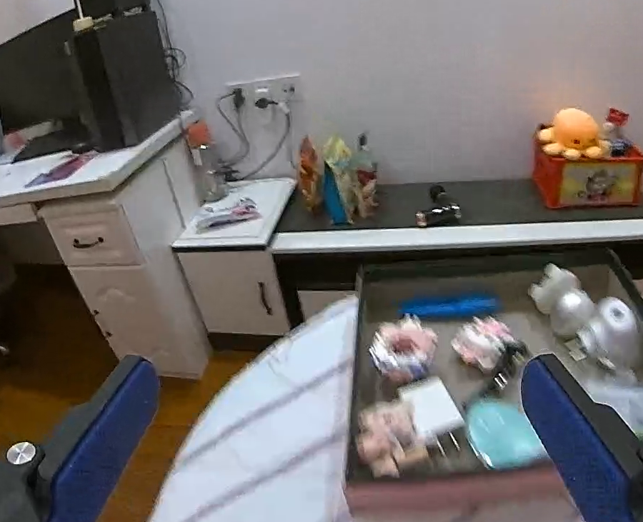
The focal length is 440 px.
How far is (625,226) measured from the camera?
40.44 inches

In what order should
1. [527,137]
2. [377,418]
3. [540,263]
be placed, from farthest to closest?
[527,137], [540,263], [377,418]

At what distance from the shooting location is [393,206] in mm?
1293

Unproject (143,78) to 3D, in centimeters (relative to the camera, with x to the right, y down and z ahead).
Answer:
(-52.9, -52.7, 113.9)

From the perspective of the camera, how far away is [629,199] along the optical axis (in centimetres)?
109.4

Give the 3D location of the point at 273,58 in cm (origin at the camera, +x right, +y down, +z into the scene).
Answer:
(-15.1, -62.3, 125.5)

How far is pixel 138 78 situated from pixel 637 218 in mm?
1514

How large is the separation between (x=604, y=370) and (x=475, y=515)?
169 millimetres

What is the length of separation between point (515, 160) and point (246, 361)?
110.7 cm

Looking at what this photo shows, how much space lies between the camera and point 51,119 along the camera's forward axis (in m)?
1.292

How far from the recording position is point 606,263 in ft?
1.336

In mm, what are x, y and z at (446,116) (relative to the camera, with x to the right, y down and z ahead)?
(385, -444, 1275)

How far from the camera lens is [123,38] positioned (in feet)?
3.376

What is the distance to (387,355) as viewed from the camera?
1.207 feet

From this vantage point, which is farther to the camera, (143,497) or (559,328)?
(143,497)

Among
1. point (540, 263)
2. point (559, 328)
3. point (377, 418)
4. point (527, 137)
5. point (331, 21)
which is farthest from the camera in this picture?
point (527, 137)

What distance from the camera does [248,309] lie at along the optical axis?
4.417ft

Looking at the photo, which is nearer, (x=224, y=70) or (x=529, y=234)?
(x=529, y=234)

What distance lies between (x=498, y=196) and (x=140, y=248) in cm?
104.9

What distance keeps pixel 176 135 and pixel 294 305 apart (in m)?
0.637

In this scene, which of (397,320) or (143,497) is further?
(143,497)

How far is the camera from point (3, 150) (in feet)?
5.162

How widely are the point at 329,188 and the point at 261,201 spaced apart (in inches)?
9.96
